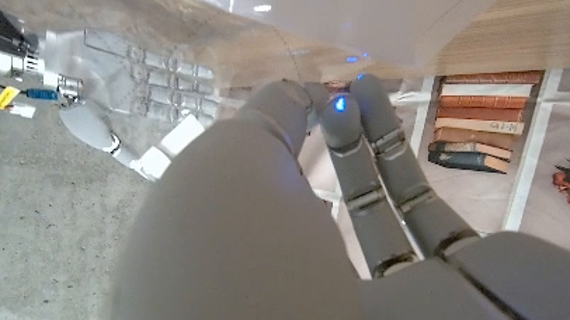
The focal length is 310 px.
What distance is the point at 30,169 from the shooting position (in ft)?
2.377

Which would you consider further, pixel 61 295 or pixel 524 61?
pixel 61 295

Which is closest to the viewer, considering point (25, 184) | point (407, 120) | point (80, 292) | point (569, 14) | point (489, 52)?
point (569, 14)

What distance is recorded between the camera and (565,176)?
0.416 metres

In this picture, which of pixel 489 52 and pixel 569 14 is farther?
pixel 489 52

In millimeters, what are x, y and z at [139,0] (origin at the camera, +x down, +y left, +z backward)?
(-204, 206, -478)

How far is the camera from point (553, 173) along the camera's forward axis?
0.425 meters

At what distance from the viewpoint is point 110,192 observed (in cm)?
84.6

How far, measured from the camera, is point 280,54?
58.2 cm

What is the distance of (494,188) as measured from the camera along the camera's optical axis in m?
0.472

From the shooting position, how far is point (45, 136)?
743 millimetres

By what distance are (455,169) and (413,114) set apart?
12.1cm

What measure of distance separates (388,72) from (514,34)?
216 millimetres

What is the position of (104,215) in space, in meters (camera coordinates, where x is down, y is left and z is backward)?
(0.141, 0.487, -0.839)

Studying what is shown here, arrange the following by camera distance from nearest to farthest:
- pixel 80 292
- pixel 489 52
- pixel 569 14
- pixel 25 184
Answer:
pixel 569 14 < pixel 489 52 < pixel 25 184 < pixel 80 292

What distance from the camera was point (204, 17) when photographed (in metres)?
0.488

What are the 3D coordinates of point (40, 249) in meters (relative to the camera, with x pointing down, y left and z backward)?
(0.201, 0.593, -0.743)

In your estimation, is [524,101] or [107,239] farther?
[107,239]

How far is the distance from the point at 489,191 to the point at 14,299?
1.018 meters

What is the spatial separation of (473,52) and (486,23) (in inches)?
3.38

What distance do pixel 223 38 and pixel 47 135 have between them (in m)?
0.503

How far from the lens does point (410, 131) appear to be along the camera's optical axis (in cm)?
58.3

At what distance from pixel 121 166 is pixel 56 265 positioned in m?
0.279
